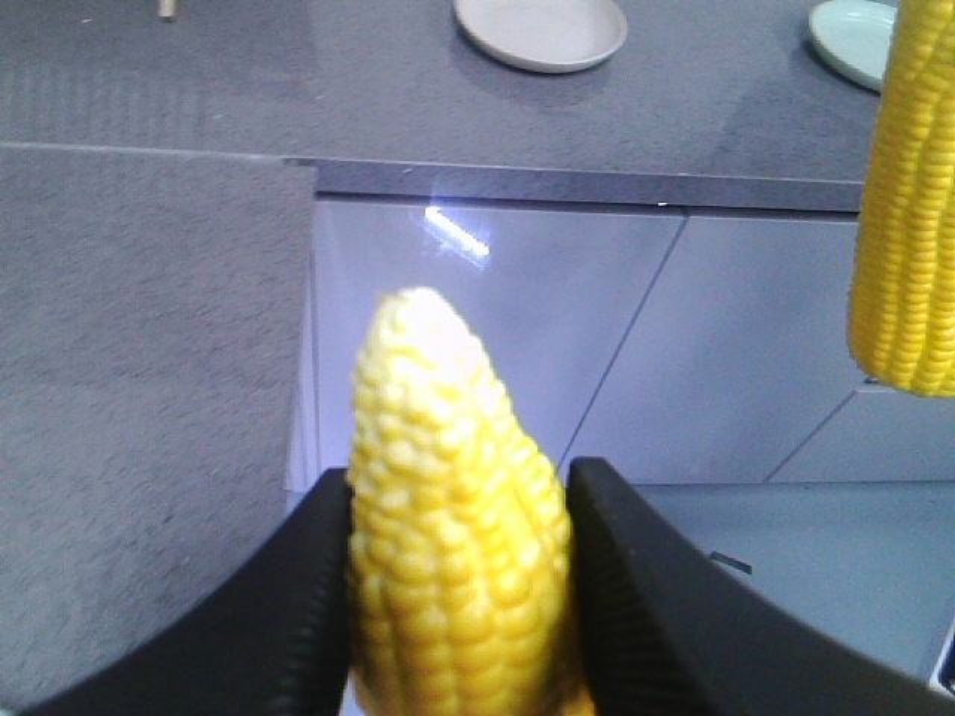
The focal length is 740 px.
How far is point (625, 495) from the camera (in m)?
0.10
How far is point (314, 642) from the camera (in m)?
0.08
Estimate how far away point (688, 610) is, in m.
0.07
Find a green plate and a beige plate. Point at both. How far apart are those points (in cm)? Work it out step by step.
Green plate: pixel (854, 38), depth ≈ 100.3 cm
Beige plate: pixel (540, 30), depth ≈ 92.1 cm
Gap across the image ≈ 43.1 cm
Depth gap = 100.3 - 92.1 = 8.2 cm
Total distance = √(gap across the image² + depth gap²) = √(43.1² + 8.2²) = 43.9 cm
